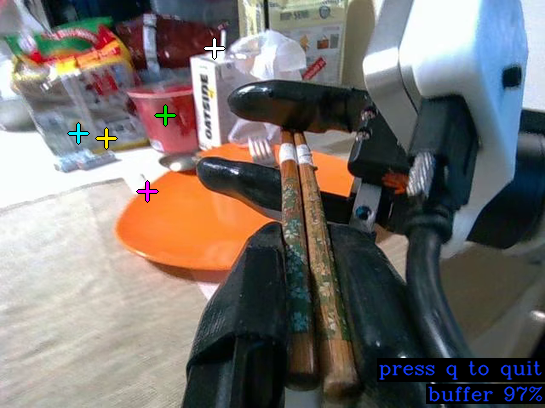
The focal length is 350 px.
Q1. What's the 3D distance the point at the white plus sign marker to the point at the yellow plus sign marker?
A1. 8.5 inches

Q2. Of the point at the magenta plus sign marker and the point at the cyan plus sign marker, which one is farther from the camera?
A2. the point at the cyan plus sign marker

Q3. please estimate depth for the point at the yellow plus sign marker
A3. 19.7 inches

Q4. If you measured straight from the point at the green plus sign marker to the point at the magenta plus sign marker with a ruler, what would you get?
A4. 5.7 inches

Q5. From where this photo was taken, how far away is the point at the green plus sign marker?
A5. 17.9 inches

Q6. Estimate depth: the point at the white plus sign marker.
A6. 21.2 inches

